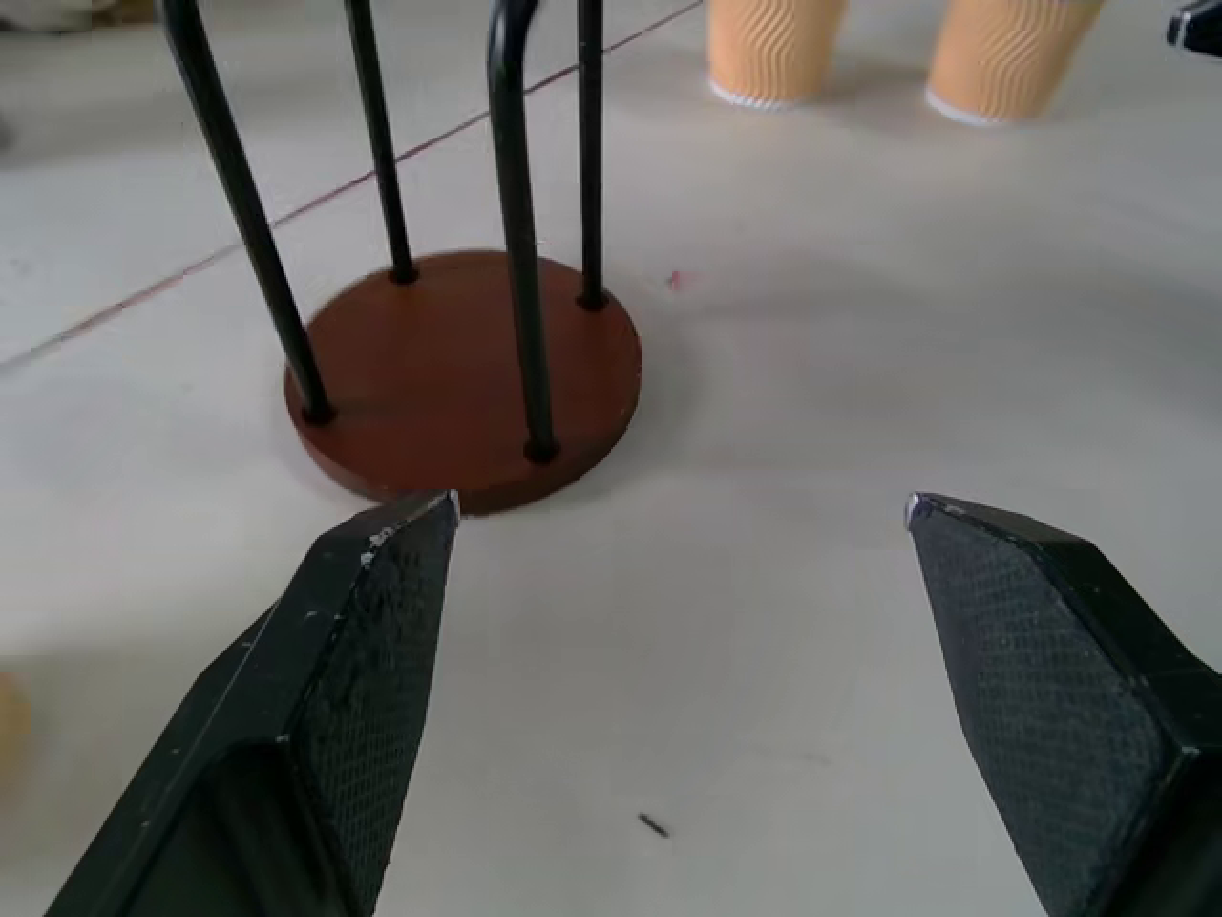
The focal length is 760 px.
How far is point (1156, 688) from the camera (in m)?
0.06
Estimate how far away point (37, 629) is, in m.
0.17
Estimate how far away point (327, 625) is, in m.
0.07
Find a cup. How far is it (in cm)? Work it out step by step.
Pixel: (770, 46)
Edges: (709, 54), (831, 54)
Size in pixels = 831 − 709 = 122 px
True size ≈ 5.3 cm
Depth = focal length × true size / size in pixels = 760 × 5.3 / 122 = 33.0 cm
